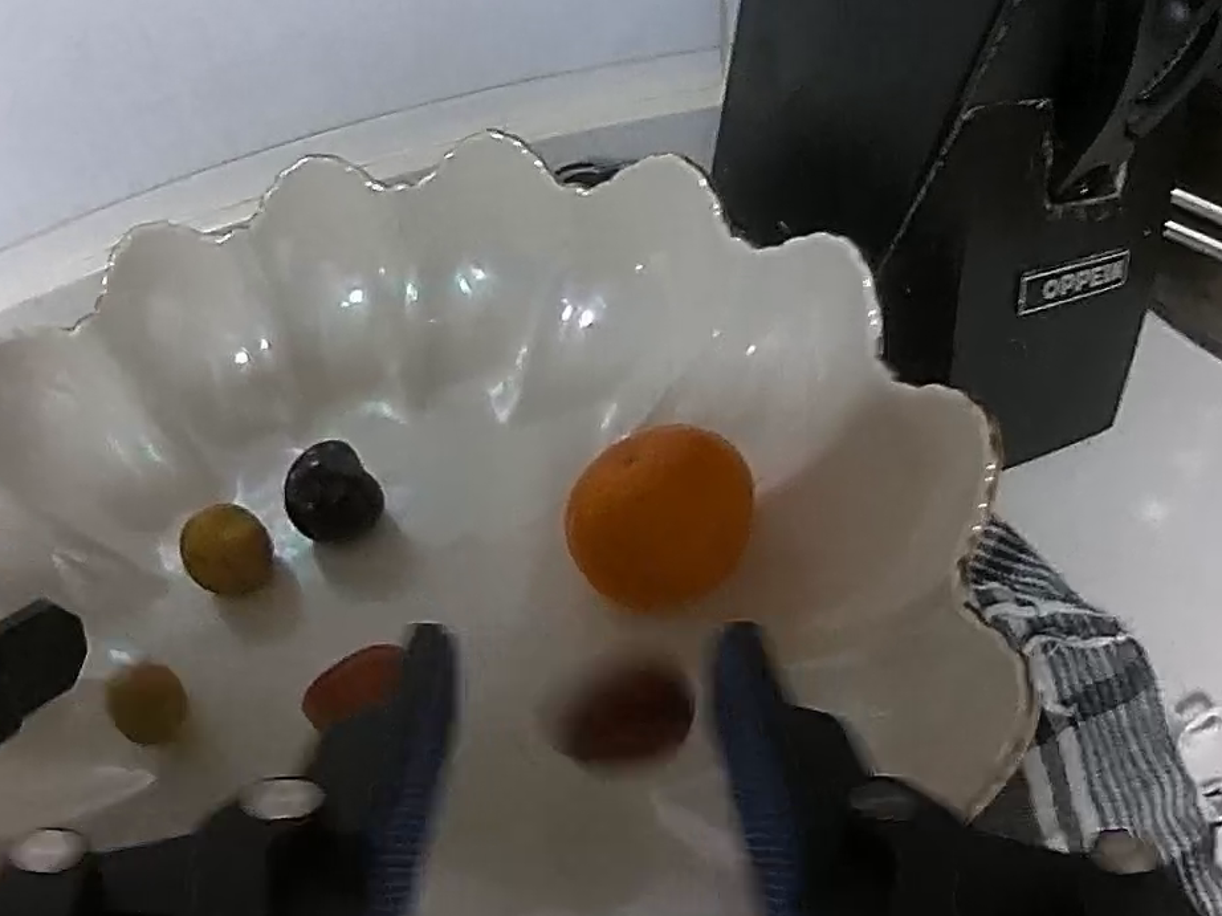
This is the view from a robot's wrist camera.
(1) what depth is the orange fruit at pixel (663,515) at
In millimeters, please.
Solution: 184 mm
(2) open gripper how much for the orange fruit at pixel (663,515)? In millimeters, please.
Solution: 48 mm
